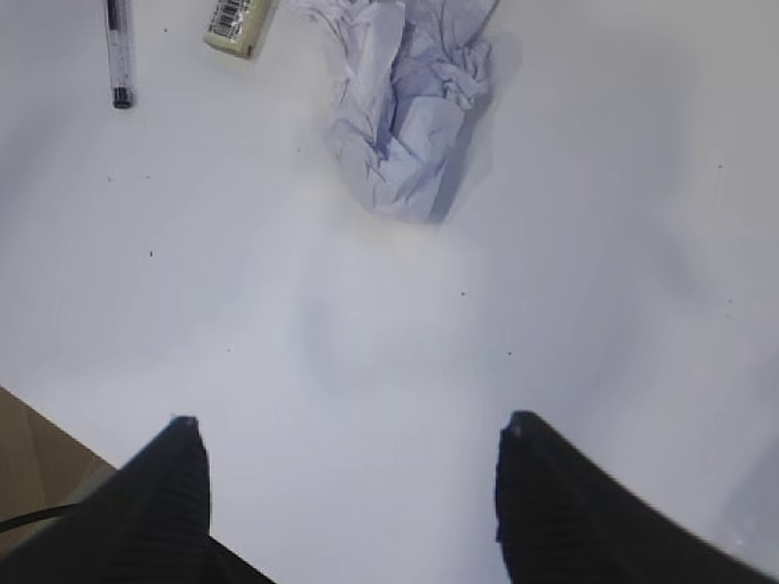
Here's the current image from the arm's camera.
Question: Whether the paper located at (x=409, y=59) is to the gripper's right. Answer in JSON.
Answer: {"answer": true}

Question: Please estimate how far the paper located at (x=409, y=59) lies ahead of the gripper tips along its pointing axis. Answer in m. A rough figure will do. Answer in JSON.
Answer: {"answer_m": 0.19}

